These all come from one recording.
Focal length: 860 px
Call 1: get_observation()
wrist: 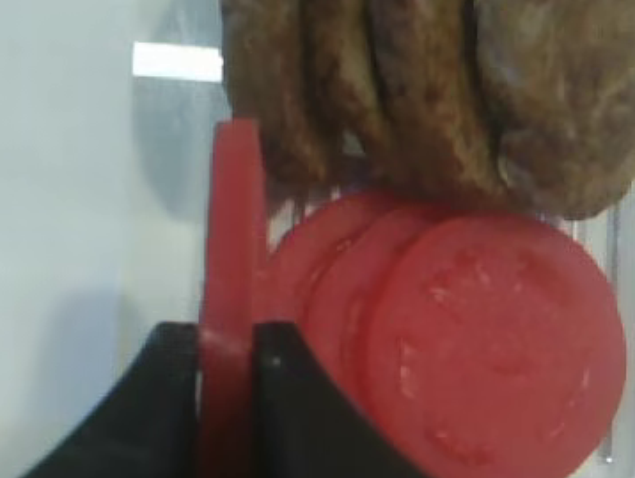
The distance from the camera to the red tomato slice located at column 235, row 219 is 11.6 centimeters.
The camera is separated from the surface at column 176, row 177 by 27.4 centimeters.
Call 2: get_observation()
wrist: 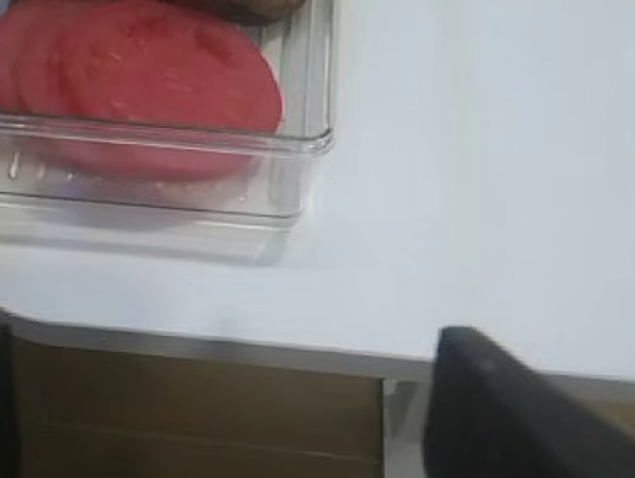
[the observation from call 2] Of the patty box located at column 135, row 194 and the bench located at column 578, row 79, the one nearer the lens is the patty box.
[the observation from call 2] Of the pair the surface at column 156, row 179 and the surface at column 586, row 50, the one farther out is the surface at column 586, row 50.
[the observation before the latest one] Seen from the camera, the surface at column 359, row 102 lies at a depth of 21.9 centimeters.
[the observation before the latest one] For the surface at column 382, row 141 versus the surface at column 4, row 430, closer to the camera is the surface at column 382, row 141.
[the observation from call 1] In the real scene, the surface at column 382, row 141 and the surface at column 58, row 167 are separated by 10.9 centimeters, point to point.
